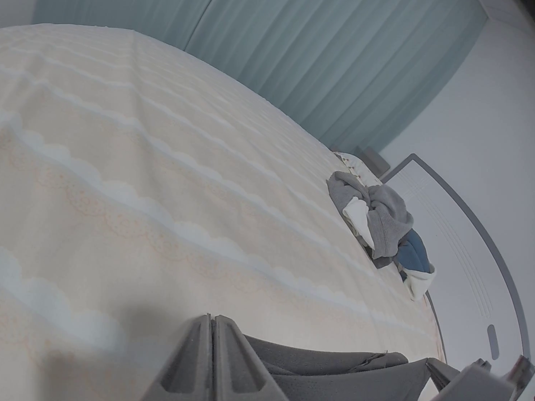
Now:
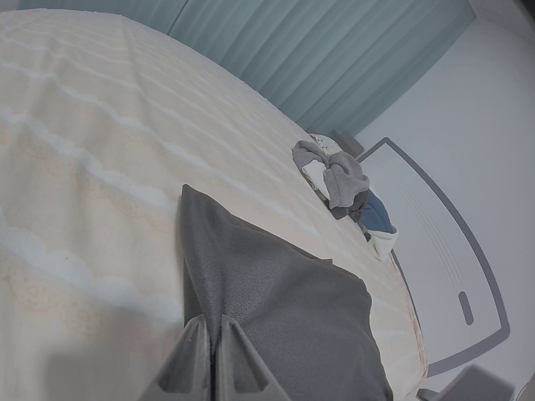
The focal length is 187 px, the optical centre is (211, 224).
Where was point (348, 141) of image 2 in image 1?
[373, 158]
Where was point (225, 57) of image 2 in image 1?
[243, 71]
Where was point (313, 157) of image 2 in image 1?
[353, 193]
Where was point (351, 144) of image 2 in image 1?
[376, 161]
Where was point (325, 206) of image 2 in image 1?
[367, 256]
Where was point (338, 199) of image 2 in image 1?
[384, 249]
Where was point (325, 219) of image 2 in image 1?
[369, 278]
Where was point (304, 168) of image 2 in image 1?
[345, 210]
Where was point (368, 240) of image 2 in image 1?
[404, 280]
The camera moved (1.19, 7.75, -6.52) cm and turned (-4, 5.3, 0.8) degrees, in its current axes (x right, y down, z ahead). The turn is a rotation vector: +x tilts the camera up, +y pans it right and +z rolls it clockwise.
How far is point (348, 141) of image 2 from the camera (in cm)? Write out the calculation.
In image 1: (373, 158)
Lens distortion: too large to triangulate
Depth by eye ≈ 130.8 cm
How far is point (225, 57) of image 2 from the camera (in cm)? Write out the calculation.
In image 1: (243, 71)
Lens distortion: too large to triangulate
Depth by eye ≈ 105.9 cm
